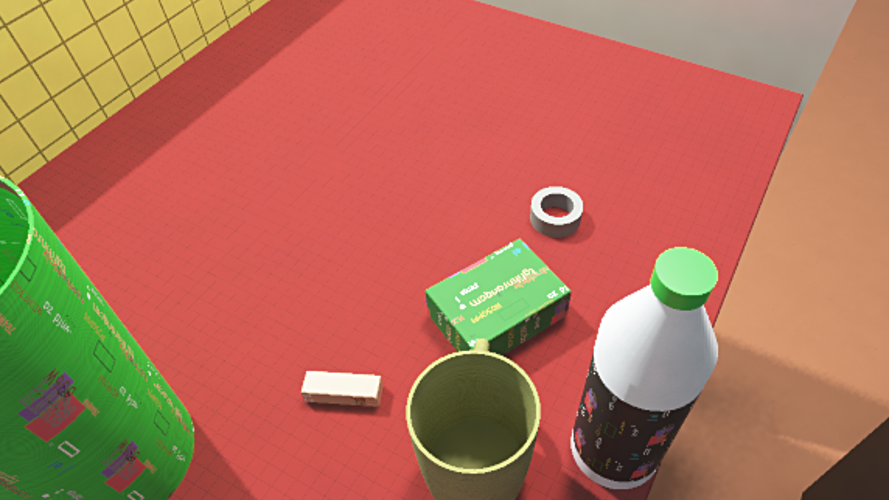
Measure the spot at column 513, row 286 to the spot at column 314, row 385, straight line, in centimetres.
17.8 centimetres.
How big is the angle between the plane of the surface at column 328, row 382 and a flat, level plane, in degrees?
0 degrees.
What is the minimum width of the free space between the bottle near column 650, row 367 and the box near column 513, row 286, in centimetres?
7.9 centimetres.
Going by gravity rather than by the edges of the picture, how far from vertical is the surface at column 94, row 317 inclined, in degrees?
1 degree.
